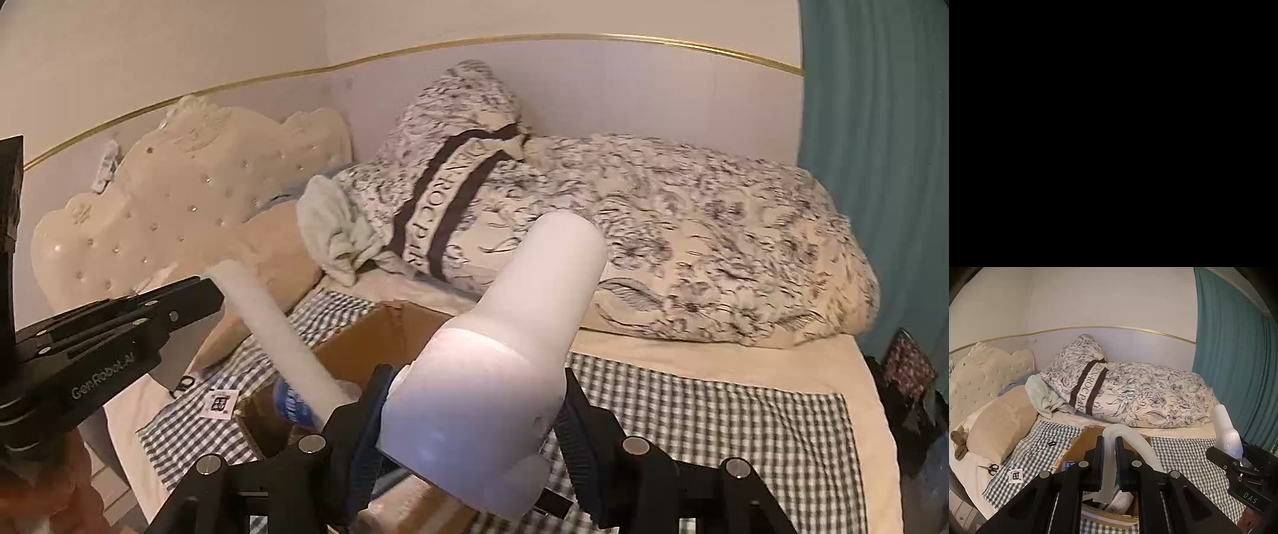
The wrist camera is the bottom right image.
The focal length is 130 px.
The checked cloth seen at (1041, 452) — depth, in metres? 0.470 metres
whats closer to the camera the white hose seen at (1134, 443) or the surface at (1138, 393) the white hose seen at (1134, 443)
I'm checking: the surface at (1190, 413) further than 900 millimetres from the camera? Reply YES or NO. NO
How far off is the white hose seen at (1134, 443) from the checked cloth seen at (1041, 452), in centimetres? 48.7 centimetres
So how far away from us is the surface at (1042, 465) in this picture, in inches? 16.5 inches
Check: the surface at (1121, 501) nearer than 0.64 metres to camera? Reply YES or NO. YES
